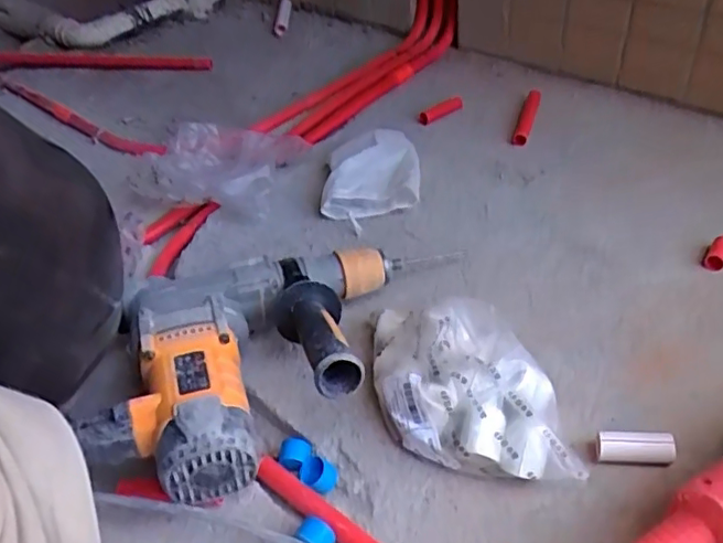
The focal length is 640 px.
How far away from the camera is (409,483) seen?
1.824 ft

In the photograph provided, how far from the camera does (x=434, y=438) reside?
0.54 metres

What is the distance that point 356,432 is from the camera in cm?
60.2

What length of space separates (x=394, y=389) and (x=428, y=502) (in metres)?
0.10

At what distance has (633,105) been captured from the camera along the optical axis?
3.068 feet

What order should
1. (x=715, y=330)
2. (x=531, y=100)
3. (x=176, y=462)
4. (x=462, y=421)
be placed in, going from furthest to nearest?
(x=531, y=100), (x=715, y=330), (x=462, y=421), (x=176, y=462)

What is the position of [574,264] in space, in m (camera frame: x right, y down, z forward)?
(0.241, -0.008, 0.724)

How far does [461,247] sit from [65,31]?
918mm

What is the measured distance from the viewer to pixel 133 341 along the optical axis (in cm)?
57.2

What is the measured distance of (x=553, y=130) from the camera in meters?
0.99

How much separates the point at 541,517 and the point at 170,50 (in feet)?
3.29

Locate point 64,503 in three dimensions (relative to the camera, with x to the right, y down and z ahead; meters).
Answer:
(-0.105, 0.082, 0.226)

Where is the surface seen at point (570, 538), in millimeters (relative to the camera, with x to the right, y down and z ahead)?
(165, 210, 503)

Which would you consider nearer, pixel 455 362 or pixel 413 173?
pixel 455 362

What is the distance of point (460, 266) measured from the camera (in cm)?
73.5

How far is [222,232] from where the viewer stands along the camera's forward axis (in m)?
0.83

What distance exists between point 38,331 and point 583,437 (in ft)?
1.59

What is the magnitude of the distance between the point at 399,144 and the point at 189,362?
0.44 meters

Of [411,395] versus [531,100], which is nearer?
[411,395]

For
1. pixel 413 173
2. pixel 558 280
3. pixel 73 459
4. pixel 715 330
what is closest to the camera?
pixel 73 459

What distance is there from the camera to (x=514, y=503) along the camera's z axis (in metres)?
0.53

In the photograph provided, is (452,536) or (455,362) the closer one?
(452,536)

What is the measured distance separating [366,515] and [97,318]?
0.36 metres
